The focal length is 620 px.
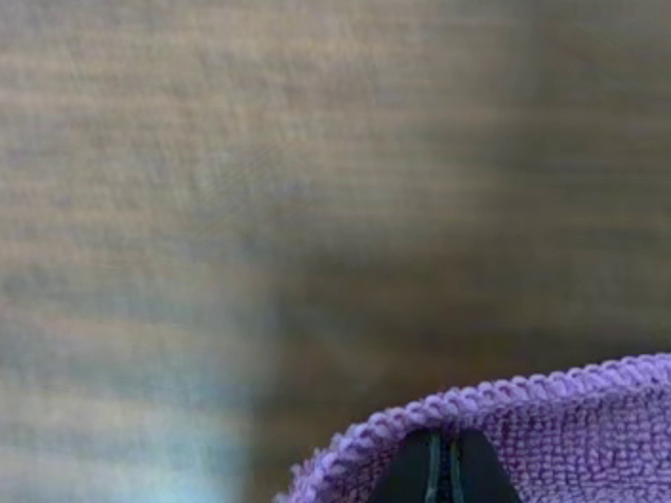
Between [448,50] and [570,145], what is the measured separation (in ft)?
0.09

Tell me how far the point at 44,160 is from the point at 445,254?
2.74 inches

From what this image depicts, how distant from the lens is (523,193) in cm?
10.0

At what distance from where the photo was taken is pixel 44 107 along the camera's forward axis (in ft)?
0.38

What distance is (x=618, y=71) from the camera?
0.327 feet

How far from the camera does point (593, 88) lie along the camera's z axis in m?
0.10

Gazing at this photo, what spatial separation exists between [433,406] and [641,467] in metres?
0.04

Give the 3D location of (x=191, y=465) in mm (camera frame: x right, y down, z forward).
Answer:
(-22, 34, 104)

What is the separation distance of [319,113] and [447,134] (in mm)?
22

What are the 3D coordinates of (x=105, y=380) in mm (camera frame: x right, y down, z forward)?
(-36, 21, 108)

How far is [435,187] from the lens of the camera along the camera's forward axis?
103 millimetres

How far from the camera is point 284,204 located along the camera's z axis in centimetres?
10.6

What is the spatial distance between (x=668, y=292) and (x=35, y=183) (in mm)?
108

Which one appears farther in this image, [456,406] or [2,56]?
[2,56]

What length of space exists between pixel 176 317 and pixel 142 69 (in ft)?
0.14

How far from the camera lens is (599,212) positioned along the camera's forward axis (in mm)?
98

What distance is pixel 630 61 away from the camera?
0.327 ft

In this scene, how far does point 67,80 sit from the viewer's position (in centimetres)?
11.5

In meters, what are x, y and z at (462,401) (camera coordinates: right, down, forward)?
(0.020, 0.024, 0.097)
